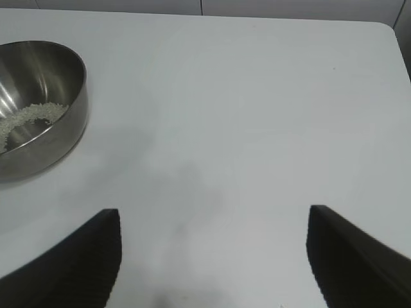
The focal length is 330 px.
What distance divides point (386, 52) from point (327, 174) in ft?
0.956

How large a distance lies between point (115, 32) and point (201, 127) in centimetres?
28.4

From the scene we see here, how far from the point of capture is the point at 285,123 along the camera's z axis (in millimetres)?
437

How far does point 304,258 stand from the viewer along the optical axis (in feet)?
1.041

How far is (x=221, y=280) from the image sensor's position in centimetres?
30.4

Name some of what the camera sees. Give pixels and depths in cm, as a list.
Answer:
- bowl [38,103]: 45.1 cm

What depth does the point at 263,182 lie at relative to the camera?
0.376m

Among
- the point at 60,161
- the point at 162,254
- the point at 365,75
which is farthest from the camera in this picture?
the point at 365,75

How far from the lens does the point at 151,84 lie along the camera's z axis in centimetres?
49.4

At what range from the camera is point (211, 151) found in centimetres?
40.6

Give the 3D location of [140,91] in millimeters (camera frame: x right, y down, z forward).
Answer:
(-98, -81, 483)

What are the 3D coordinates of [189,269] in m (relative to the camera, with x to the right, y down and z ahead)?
(-0.017, 0.115, 0.310)

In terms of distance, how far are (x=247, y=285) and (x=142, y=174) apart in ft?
0.547

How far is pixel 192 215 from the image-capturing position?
0.348 m

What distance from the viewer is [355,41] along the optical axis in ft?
1.860

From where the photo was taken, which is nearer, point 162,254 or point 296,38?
point 162,254

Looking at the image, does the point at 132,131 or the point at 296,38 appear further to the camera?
the point at 296,38

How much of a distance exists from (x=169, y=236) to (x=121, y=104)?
216mm
